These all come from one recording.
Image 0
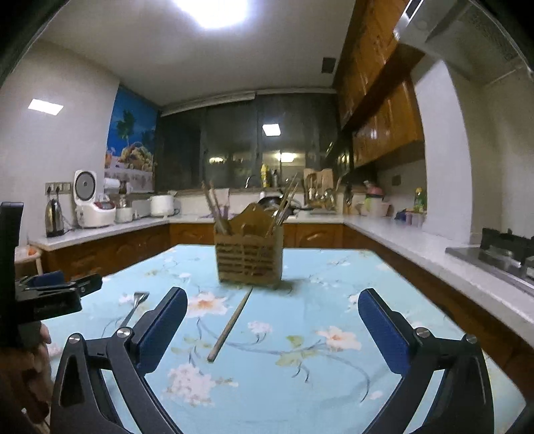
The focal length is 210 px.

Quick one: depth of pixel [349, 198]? Looks like 174 centimeters.
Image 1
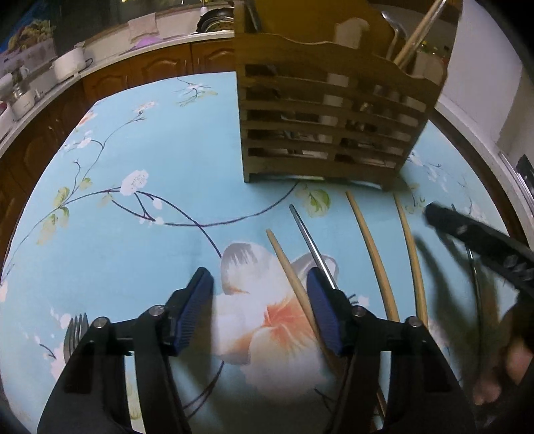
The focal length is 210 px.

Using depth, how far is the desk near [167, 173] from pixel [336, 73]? Best guess: 16 centimeters.
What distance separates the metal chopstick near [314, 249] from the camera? Close to 13 centimeters.
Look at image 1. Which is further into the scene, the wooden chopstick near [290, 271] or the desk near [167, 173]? That's the desk.
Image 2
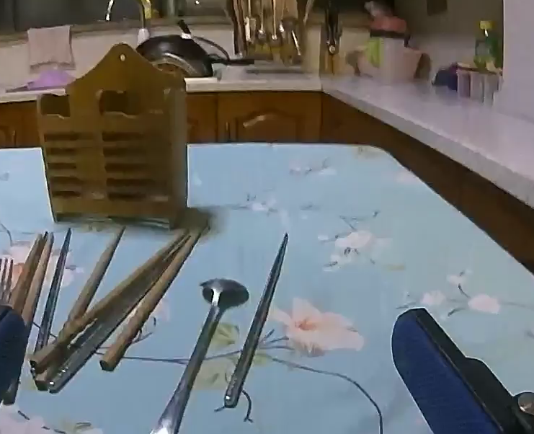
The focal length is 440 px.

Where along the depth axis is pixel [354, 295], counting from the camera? I'd estimate 32 centimeters.
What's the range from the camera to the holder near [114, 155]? Roughly 42 centimeters.
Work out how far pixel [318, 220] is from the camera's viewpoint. Looks like 45 centimeters.
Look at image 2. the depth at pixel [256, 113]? Roughly 147 centimeters from the viewpoint.
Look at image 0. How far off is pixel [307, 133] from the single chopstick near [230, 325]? Estimated: 221 centimeters.
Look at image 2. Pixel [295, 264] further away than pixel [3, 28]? no
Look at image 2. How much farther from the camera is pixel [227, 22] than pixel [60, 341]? 154 centimeters.
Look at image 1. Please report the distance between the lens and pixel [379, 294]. The camera is 12 centimeters from pixel [379, 294].
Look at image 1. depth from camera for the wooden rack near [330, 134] It's roughly 13 centimeters from the lens.
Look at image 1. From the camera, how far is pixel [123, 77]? It's about 77 centimeters away.
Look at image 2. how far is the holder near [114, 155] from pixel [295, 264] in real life About 20 centimeters, straight-line.
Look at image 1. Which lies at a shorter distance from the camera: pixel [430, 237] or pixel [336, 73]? Pixel [336, 73] sits closer.
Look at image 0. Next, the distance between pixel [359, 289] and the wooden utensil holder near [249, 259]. Estimated: 25 centimeters.
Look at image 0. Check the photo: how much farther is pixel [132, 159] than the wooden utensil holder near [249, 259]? Pixel [132, 159] sits 138 centimeters further back.
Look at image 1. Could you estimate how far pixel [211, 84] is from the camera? Looks like 30 centimeters.
